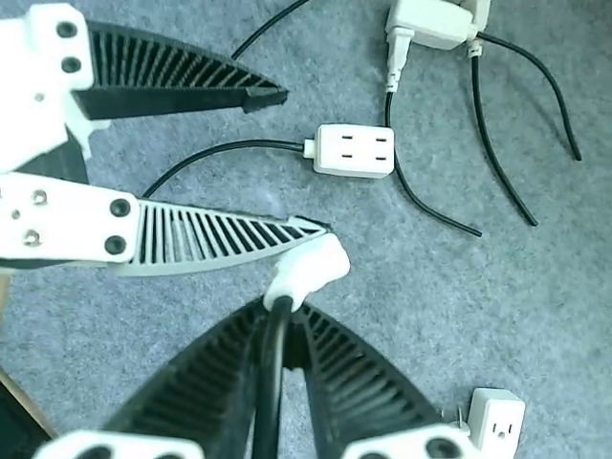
Work out how far the white rectangular outlet socket seen at x=354, y=149 is from the camera's viewpoint. Give it in m.
=> Approx. 0.268 m.
Work out how far the surface at x=448, y=273 is from the camera's viewpoint. Give it in m.
=> Approx. 0.302 m.
Work out how far the surface at x=85, y=269 is from the camera's viewpoint. Give it in m.
=> Approx. 0.262 m.
Work out how far the surface at x=340, y=394 is from the camera's viewpoint. Give it in m.
=> Approx. 0.089 m.
